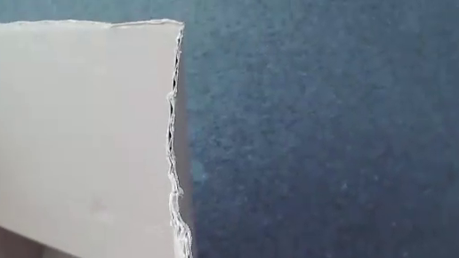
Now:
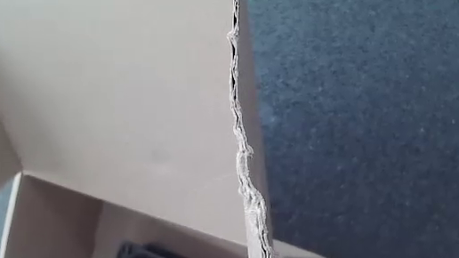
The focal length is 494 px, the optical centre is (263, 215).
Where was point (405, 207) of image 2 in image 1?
out of view
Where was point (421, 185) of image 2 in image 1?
[342, 239]
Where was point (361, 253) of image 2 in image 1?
out of view
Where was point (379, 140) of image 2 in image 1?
[303, 196]
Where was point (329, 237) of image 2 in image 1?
out of view
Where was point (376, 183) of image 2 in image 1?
[299, 237]
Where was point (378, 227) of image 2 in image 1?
out of view
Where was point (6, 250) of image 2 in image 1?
out of view
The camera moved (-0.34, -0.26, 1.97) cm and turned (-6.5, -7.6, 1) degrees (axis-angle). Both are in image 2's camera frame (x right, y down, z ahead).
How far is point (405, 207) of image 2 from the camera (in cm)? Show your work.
Same point in image 1: out of view, so can't triangulate
Estimated depth ~ 27.6 cm
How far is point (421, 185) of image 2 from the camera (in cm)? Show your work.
Same point in image 1: (342, 239)
Lens distortion: too large to triangulate
Estimated depth ~ 27.4 cm
